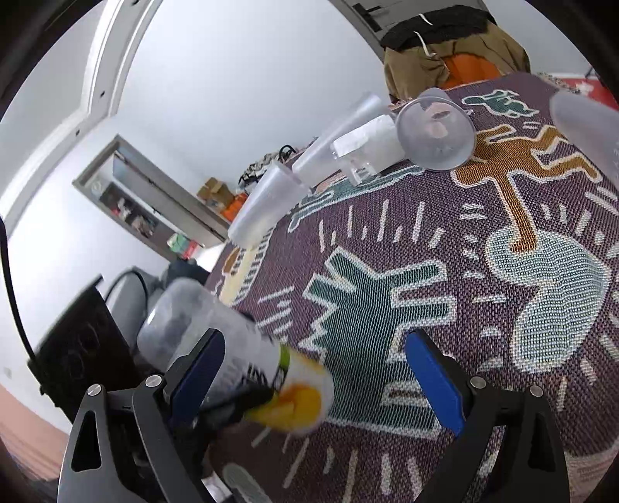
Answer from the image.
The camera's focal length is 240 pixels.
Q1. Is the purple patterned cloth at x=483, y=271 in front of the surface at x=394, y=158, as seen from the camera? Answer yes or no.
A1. Yes.

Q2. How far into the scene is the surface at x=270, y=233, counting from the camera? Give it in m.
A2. About 0.399 m.

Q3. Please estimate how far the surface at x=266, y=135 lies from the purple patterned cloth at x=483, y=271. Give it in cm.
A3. About 203.6 cm.

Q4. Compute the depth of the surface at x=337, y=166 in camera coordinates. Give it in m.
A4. About 0.364 m.

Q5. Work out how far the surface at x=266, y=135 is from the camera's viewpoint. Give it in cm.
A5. About 177.1 cm.

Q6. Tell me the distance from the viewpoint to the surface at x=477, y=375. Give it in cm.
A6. About 11.0 cm.

